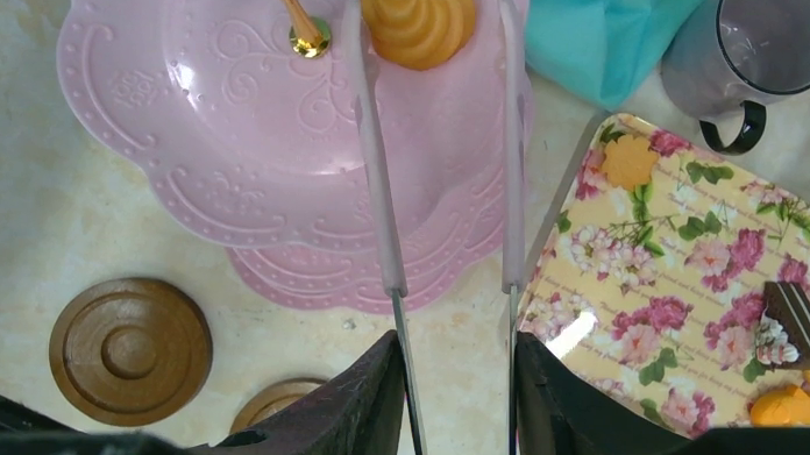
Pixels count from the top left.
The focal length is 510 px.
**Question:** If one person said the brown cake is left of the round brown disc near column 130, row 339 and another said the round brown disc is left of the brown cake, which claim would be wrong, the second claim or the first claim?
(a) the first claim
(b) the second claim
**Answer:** a

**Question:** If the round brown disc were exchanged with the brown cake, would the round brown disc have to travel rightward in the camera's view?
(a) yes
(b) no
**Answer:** a

